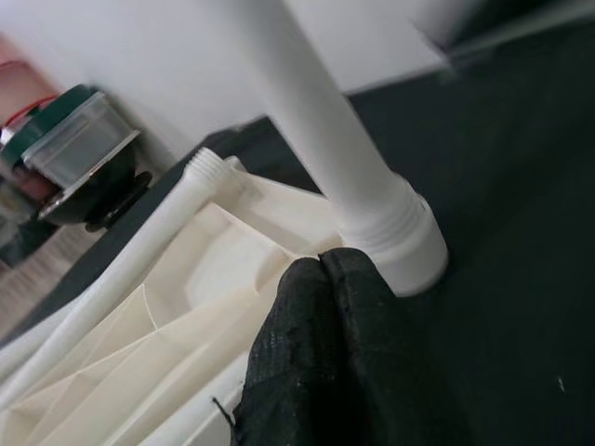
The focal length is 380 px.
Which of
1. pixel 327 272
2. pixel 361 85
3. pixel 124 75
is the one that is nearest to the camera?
pixel 327 272

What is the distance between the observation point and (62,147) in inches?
36.56

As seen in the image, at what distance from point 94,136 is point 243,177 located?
28.15 inches

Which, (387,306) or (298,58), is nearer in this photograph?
(387,306)

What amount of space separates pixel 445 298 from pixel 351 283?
16.2cm

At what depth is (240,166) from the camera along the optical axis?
437 mm

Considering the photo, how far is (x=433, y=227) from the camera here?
215 millimetres

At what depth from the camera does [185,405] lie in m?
0.197

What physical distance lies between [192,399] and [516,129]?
0.283m

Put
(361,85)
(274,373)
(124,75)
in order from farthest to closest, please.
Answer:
1. (124,75)
2. (361,85)
3. (274,373)

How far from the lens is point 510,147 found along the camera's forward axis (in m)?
0.272

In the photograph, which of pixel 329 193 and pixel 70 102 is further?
pixel 70 102

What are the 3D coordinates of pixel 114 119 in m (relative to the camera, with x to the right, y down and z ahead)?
(-0.478, -0.266, 0.970)

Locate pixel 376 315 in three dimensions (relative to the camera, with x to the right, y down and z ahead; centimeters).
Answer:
(1.3, 1.6, 6.7)

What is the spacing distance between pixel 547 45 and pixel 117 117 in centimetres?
94.9

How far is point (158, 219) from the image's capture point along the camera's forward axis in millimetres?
406

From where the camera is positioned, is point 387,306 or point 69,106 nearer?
point 387,306

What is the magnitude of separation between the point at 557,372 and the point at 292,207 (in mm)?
234

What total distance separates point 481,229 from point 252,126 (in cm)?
52.9

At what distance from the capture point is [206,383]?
0.215 metres

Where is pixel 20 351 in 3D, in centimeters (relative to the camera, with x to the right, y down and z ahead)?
(-28.2, 12.9, 38.1)

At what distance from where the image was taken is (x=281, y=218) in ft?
1.176

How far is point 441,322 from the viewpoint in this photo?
20.9 cm
